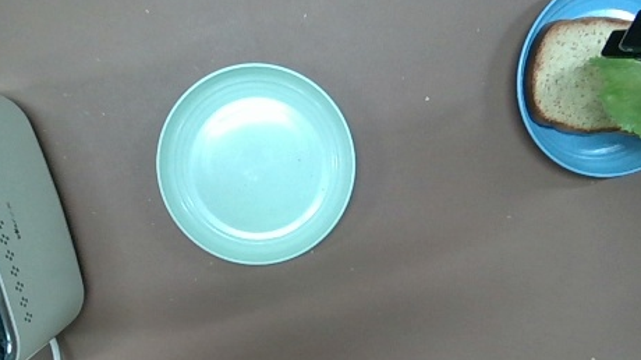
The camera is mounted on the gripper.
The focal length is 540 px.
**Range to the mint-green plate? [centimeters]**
Approx. 55.4 centimeters.

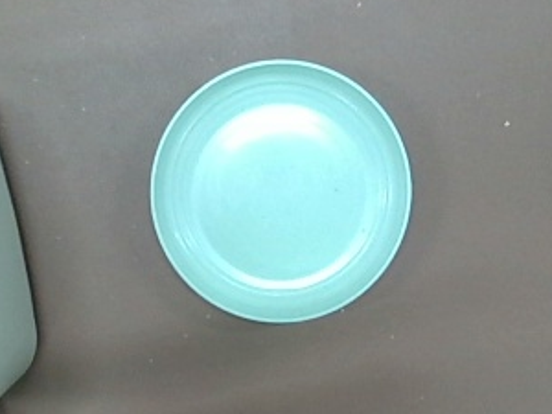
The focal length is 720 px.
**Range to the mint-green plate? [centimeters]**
Approx. 55.7 centimeters.

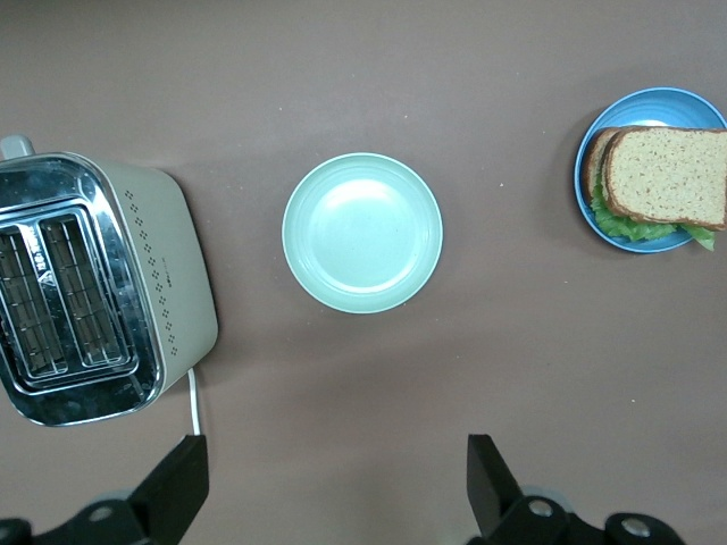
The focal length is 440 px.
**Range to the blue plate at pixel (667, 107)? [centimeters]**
Approx. 54.0 centimeters.

